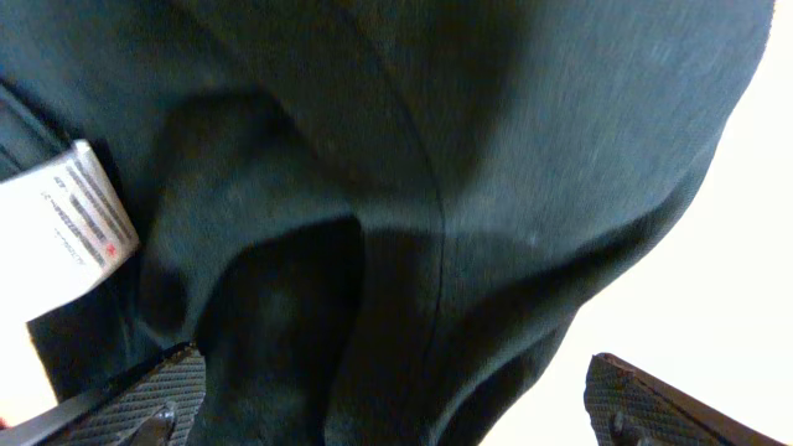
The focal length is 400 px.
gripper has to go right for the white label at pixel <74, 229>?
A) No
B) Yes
A
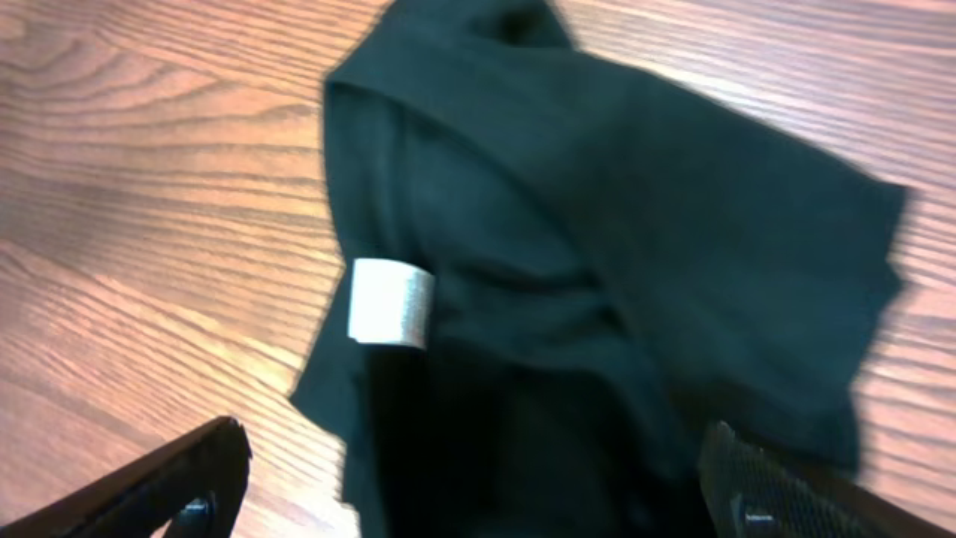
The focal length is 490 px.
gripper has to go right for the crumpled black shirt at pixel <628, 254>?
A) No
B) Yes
B
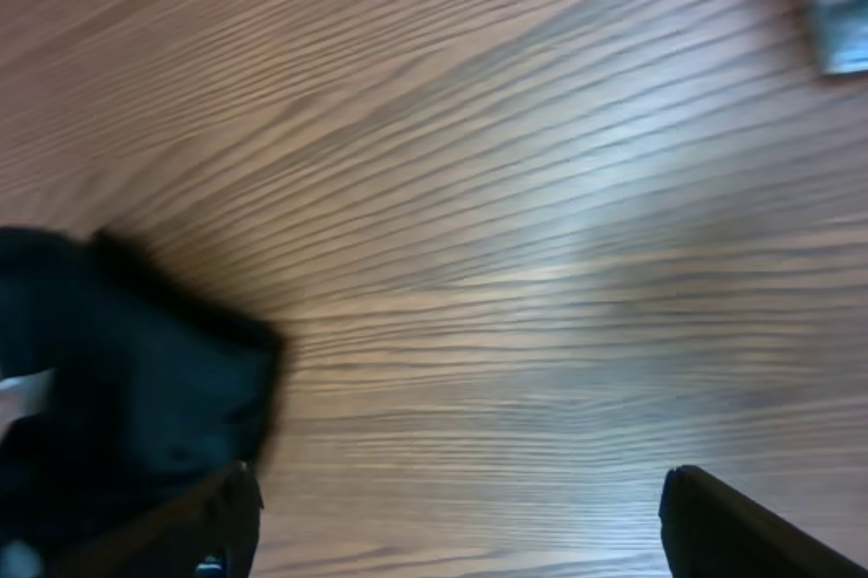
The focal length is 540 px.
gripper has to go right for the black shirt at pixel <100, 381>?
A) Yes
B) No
B
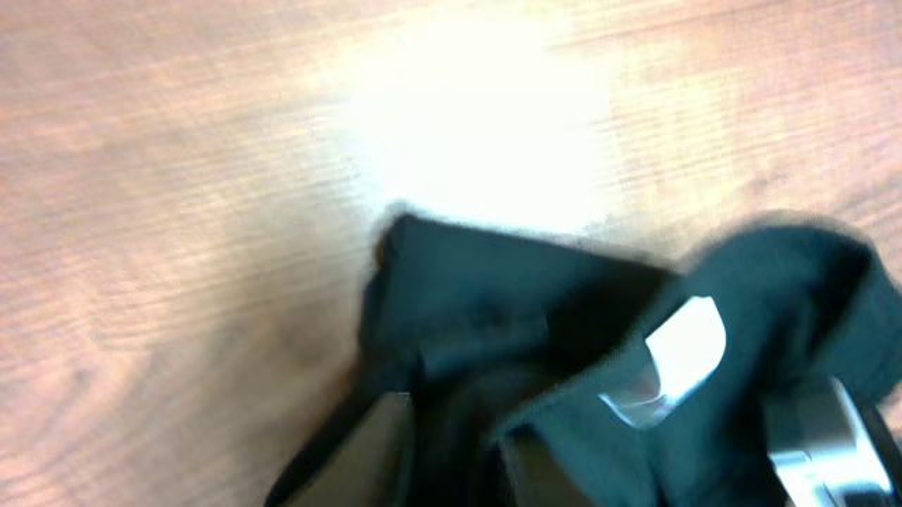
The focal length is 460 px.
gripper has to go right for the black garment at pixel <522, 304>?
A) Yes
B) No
A
